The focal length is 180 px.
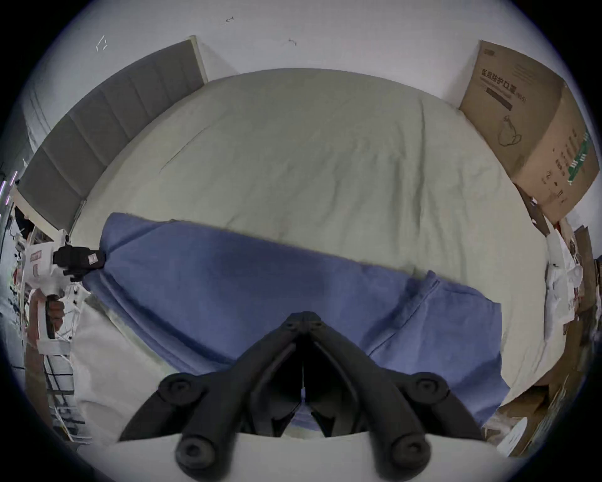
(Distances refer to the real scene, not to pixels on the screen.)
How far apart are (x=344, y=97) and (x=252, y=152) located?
0.35m

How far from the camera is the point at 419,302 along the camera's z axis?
0.15 m

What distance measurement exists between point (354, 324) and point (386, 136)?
33.8cm

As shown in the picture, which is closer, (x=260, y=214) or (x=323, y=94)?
(x=260, y=214)

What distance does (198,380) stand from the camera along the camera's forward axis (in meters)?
0.04

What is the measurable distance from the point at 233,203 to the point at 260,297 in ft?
0.43

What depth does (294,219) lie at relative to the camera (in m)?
0.21

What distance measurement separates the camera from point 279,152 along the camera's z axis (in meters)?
0.27

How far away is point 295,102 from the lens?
14.71 inches

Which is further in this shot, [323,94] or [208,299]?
[323,94]

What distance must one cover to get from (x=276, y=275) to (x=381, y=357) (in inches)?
5.13

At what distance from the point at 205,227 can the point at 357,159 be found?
24.5cm

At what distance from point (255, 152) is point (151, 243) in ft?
0.73

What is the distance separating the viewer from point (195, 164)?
0.28 metres

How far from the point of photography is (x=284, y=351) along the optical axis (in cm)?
6.6

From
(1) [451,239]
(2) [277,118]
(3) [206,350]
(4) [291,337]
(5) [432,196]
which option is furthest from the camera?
(2) [277,118]

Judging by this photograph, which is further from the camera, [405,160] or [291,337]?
[405,160]

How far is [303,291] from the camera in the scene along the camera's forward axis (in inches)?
6.50

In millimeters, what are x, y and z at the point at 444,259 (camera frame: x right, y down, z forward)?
(180, 23, 176)

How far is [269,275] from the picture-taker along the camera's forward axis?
0.17 m

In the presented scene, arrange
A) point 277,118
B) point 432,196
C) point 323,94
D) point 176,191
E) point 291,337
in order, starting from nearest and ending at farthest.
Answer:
point 291,337 → point 432,196 → point 176,191 → point 277,118 → point 323,94

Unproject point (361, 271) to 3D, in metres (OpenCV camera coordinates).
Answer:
(0.061, 0.031, 0.172)

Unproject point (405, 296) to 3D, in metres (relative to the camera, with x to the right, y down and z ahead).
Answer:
(0.108, 0.057, 0.157)
